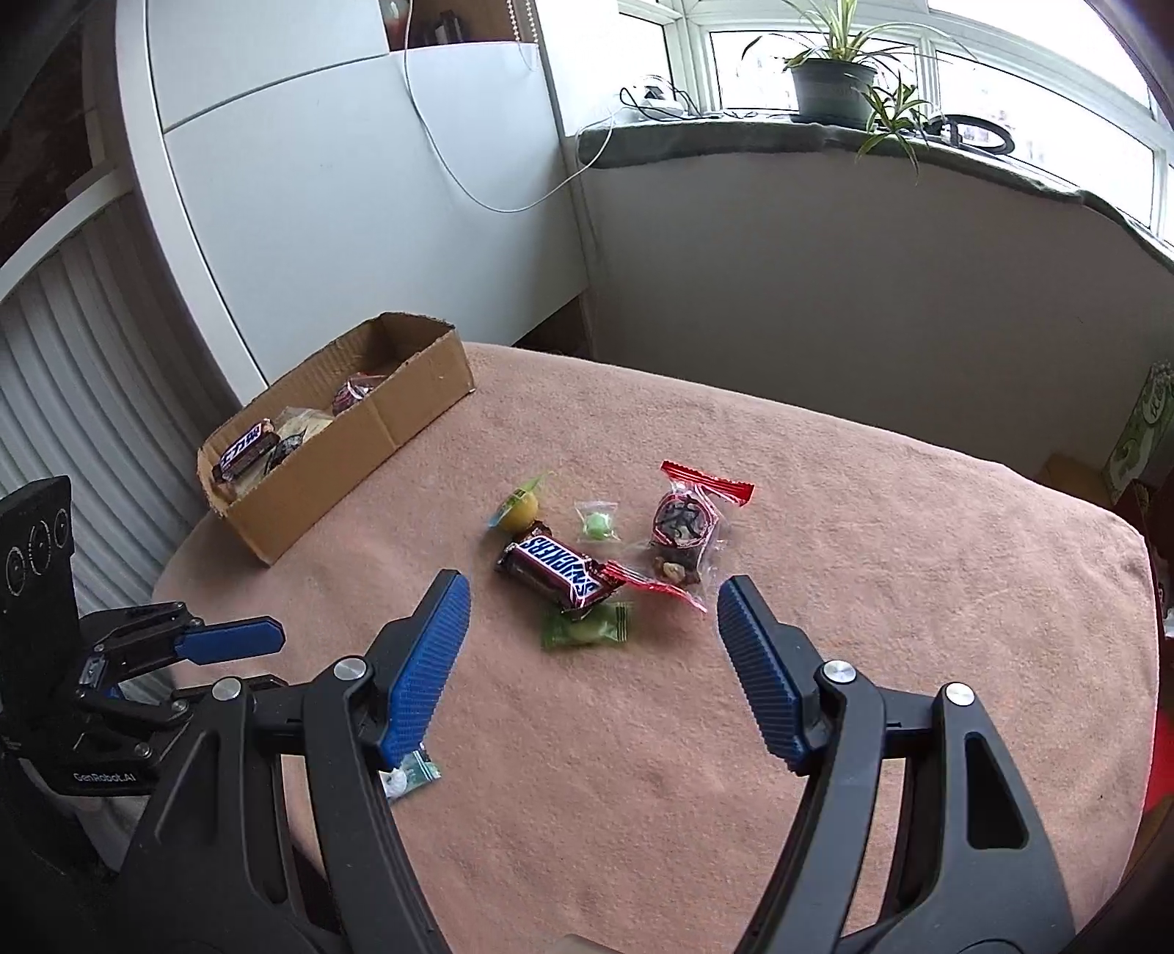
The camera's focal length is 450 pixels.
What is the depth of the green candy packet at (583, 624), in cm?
23.0
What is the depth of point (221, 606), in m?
0.261
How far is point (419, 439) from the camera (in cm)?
36.9
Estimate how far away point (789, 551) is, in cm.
23.0
